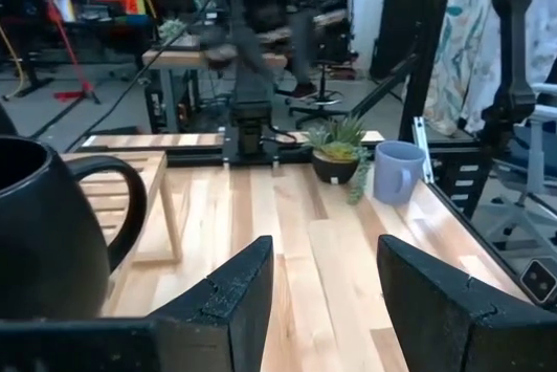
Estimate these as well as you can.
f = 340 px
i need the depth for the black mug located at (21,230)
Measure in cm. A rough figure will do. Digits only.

14

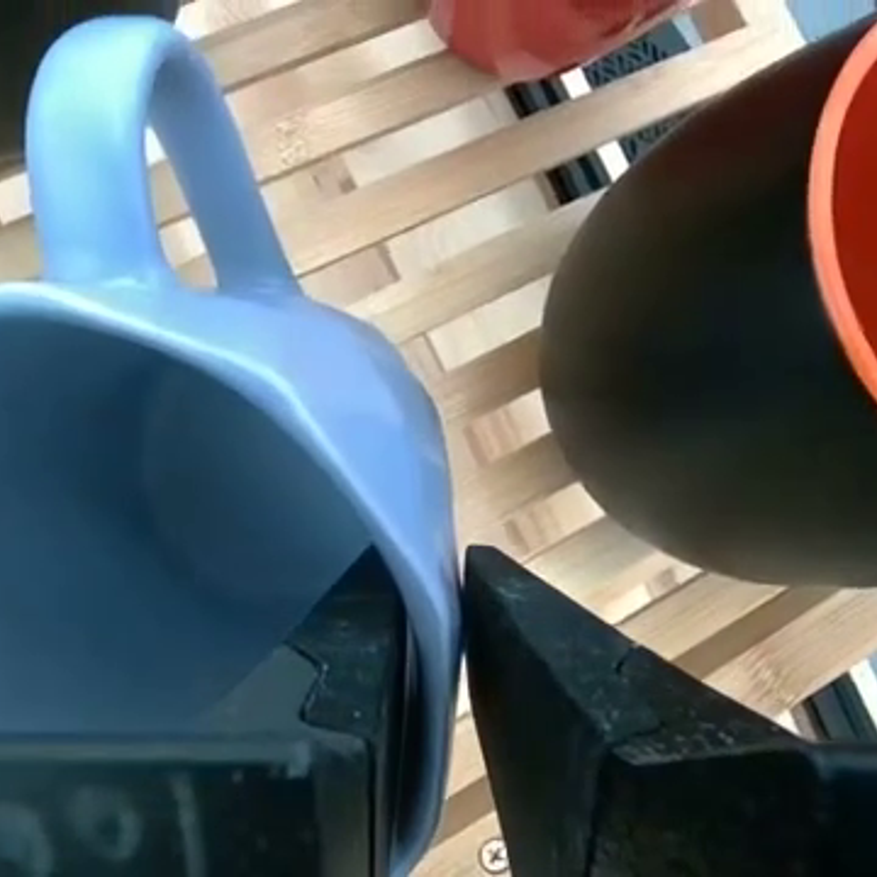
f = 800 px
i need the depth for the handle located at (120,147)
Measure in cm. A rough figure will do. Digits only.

8

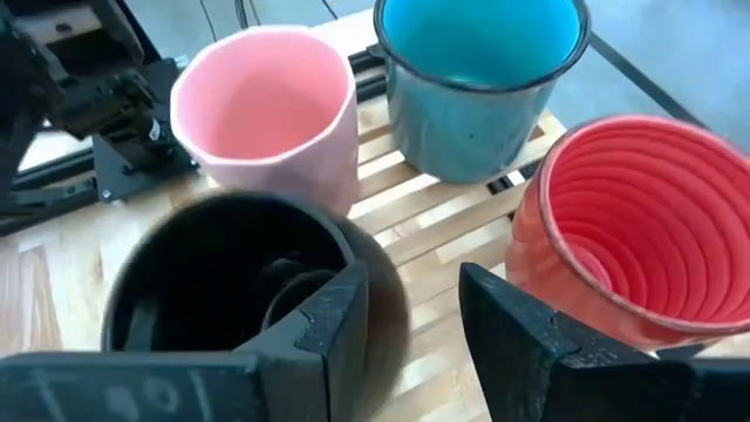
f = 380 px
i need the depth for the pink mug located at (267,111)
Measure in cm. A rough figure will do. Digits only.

21

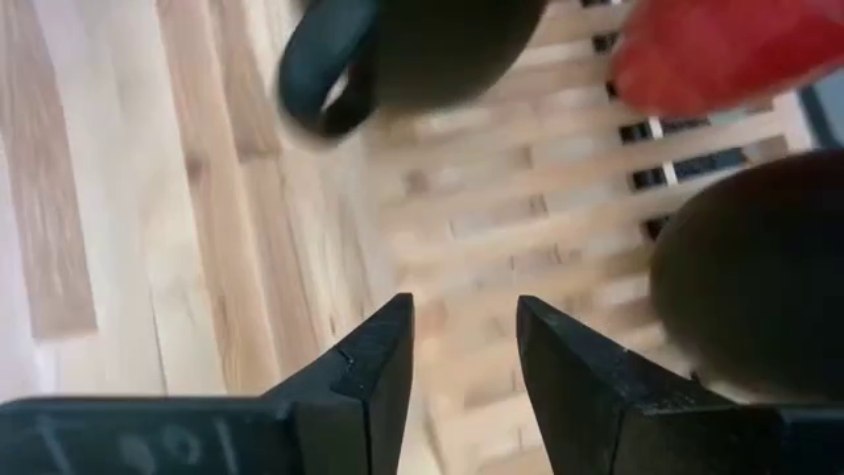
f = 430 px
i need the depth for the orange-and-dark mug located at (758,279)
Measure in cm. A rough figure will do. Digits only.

15

